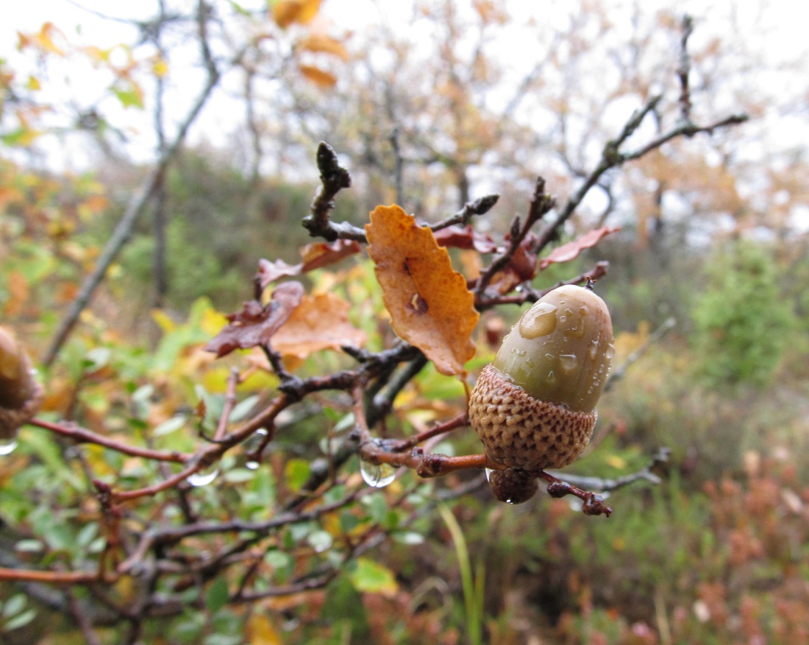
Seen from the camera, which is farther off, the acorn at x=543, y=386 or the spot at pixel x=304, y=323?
The spot at pixel x=304, y=323

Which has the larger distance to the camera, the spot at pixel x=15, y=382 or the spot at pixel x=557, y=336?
The spot at pixel x=15, y=382

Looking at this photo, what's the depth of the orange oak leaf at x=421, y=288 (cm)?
7.0 cm

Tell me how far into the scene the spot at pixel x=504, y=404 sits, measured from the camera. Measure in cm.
6.4 cm

